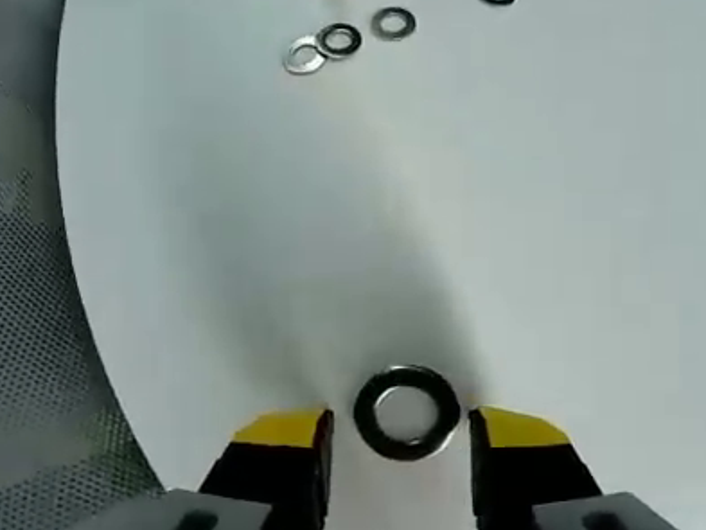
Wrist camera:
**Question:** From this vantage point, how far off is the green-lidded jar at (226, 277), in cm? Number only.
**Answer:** Not in frame

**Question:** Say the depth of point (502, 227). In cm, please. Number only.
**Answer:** 13.6

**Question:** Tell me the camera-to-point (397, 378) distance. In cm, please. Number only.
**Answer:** 13.5

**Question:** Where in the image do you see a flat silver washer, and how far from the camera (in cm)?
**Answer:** (406, 412), 13.5 cm

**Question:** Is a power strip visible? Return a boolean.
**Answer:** False

